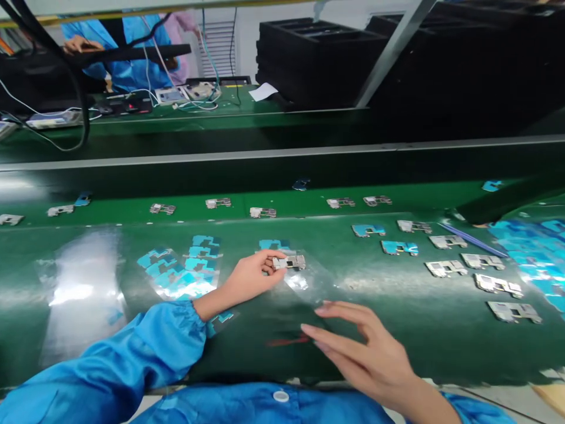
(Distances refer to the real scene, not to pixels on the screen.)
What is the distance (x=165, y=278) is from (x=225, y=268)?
0.424ft

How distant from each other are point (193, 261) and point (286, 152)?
23.20 inches

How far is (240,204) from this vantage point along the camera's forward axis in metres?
0.495

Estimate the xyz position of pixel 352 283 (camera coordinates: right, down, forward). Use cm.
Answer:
(13.1, 18.8, 42.0)

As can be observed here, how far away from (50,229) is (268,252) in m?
0.565

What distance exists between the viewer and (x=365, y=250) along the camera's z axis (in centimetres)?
47.8

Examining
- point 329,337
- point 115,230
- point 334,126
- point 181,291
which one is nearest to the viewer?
point 329,337

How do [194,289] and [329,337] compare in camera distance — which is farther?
[194,289]

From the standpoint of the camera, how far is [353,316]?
0.239m

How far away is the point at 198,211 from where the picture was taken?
46.2 centimetres

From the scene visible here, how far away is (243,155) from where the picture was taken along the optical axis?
2.476 ft

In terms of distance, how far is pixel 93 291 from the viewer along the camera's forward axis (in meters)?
0.293

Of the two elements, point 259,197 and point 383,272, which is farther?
point 259,197

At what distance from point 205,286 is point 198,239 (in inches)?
5.41

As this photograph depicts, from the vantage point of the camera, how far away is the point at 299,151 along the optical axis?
0.734 m

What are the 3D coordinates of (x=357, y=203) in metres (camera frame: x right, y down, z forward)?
(0.190, -0.029, 0.576)

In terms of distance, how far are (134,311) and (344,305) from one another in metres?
0.371

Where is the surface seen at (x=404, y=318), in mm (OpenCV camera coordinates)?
(210, 255, 401)

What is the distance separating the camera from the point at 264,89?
0.873 metres

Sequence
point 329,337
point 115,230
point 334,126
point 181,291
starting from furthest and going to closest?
1. point 334,126
2. point 115,230
3. point 181,291
4. point 329,337

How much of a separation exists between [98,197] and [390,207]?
1.022m

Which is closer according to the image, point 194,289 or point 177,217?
point 194,289

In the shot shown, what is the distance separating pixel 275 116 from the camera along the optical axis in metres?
0.842
